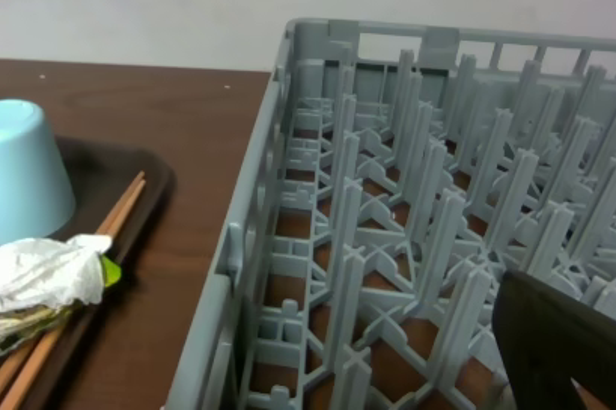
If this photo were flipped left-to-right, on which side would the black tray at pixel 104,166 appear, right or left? right
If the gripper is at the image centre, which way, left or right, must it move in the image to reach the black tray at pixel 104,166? left
